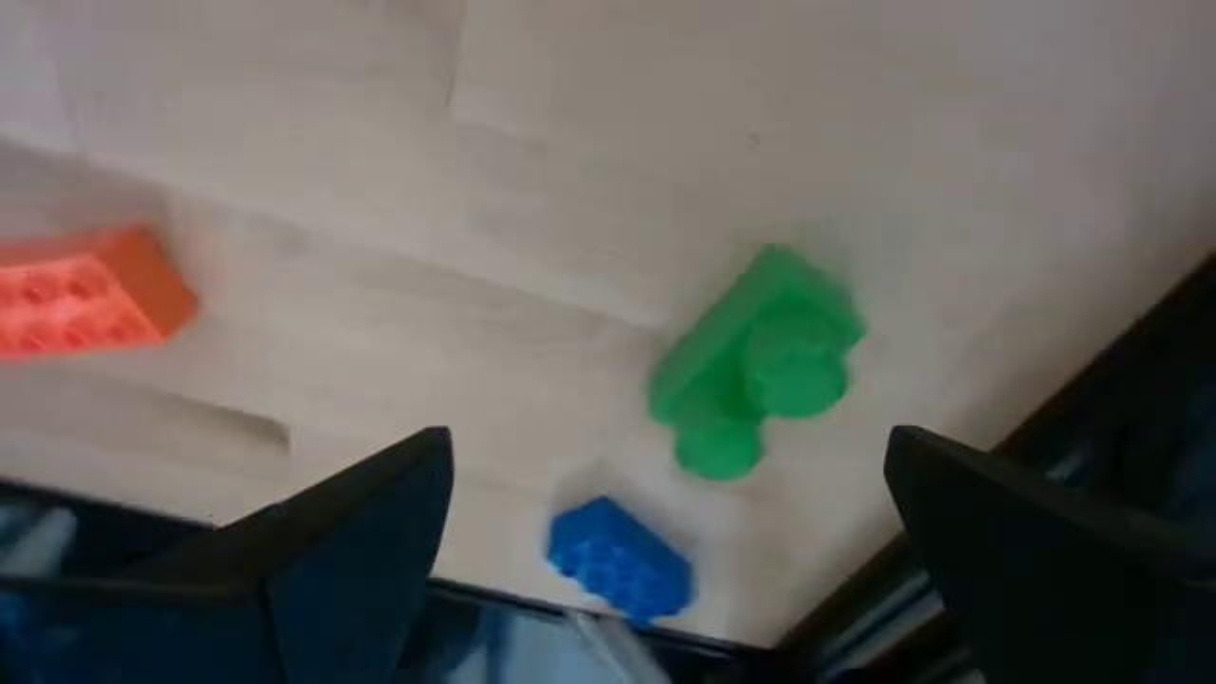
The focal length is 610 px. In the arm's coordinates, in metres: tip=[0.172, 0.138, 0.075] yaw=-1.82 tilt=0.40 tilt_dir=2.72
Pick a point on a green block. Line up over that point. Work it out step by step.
Green block: at (755, 382)
Where the gripper would land: (671, 223)
Gap right in the image: about 0.025 m
Gap up in the image: about -0.028 m
Image right, in the arm's axes = (cos(yaw), sin(yaw)) = (cos(-1.82), sin(-1.82)) = (-0.247, -0.969)
Image up, in the arm's axes = (-sin(yaw), cos(yaw)) = (0.969, -0.247)
Move = gap right * image right + gap up * image up = 0.025 * (-0.247, -0.969) + (-0.028) * (0.969, -0.247) = (-0.033, -0.017) m
Goal = tip + move = (0.172, 0.138) + (-0.033, -0.017) = (0.139, 0.121) m
Length of the move = sqrt((-0.033)^2 + (-0.017)^2) = 0.037 m
Already lined up (within 0.02 m)? 0.037 >= 0.02, so no
